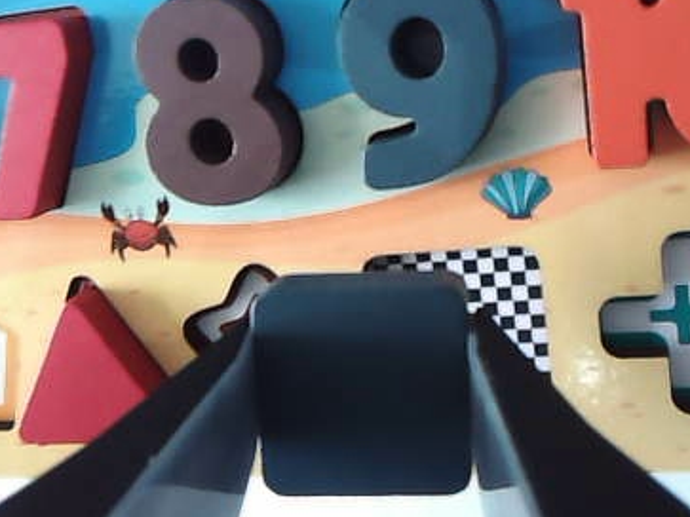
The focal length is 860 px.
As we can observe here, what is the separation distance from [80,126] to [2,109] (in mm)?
17

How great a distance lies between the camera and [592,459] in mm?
76

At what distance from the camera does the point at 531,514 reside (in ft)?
0.228

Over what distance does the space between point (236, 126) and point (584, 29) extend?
64 millimetres

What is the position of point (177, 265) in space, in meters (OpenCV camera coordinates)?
(-0.034, 0.001, 0.179)

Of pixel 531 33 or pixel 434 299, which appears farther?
pixel 531 33

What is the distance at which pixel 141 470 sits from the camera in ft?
0.260

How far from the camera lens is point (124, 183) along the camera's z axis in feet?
0.578

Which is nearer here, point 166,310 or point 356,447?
point 356,447

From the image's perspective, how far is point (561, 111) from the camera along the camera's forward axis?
149 millimetres

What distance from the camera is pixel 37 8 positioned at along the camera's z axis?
17.0 cm

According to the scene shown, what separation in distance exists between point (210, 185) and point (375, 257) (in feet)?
0.112

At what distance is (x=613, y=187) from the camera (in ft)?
0.496

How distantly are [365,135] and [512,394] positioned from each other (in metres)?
0.079

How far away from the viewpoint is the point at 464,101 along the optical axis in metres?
0.146

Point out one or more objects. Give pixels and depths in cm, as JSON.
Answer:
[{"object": "cube", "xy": [364, 381], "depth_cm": 11.9}]

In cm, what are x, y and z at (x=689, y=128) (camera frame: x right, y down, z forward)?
(5.7, -2.1, 13.8)

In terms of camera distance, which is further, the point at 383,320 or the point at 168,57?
the point at 168,57
